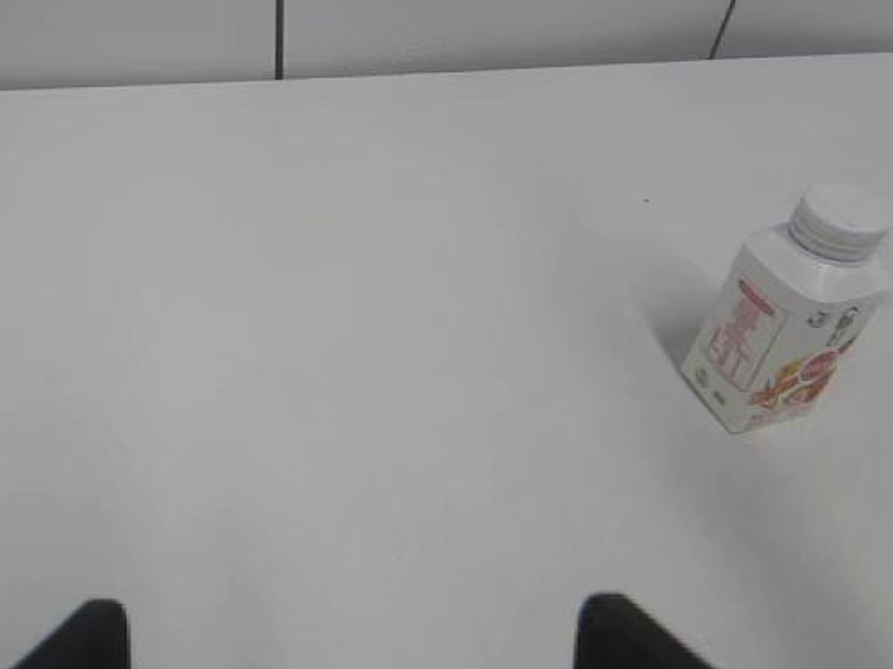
Prompt: After flipping this image so top swaps with bottom, is the cap at (837, 222) on the right or left?
Response: Right.

Prompt: Pulling the bottle at (806, 285) toward the side edge of the photo it's closest to: right or left?
Response: Right.

